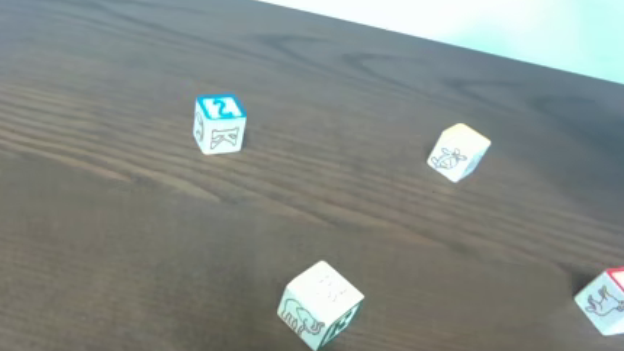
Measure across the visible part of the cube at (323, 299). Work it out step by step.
True size ≈ 3.7 cm
Opposite edges: (294, 329), (344, 279)
Size in pixels = √((344 − 294)² + (329 − 279)²) = 71 px
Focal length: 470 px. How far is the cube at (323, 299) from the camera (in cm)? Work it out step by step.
Depth = focal length × true size ÷ size in pixels = 470 × 3.7 ÷ 71 = 24.5 cm
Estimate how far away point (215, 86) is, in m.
0.408
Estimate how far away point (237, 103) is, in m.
0.337
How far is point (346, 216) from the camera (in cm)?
32.4
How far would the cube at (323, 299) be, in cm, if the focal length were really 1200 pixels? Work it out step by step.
Depth = focal length × true size ÷ size in pixels = 1200 × 3.7 ÷ 71 = 62.5 cm
